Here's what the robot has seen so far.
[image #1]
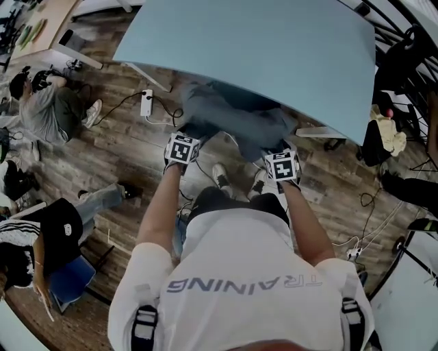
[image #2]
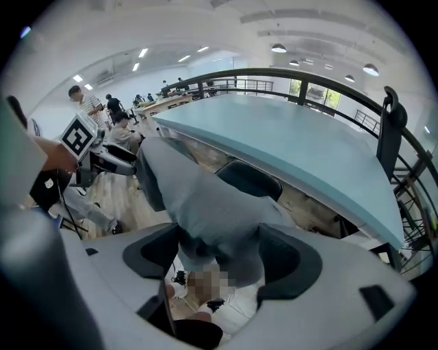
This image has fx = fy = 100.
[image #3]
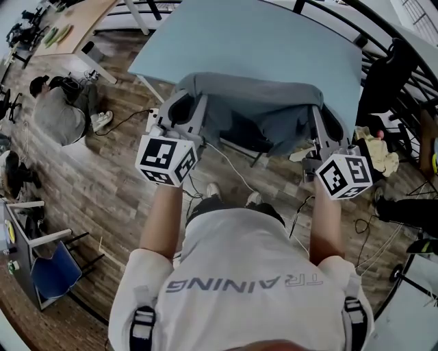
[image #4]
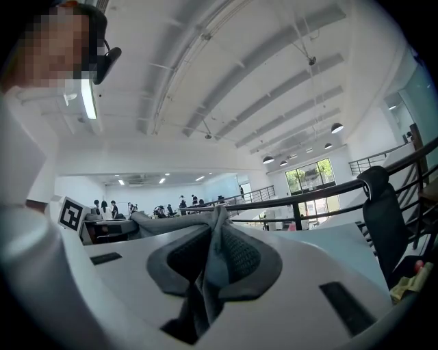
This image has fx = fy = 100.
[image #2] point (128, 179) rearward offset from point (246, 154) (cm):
113.1
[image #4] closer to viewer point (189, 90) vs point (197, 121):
point (189, 90)
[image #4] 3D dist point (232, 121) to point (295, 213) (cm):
389.8
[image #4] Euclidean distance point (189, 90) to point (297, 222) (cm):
323.0
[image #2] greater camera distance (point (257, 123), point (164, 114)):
point (164, 114)
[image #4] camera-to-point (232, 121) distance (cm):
386.0
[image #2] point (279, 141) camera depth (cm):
24.2
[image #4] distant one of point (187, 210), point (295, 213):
point (187, 210)
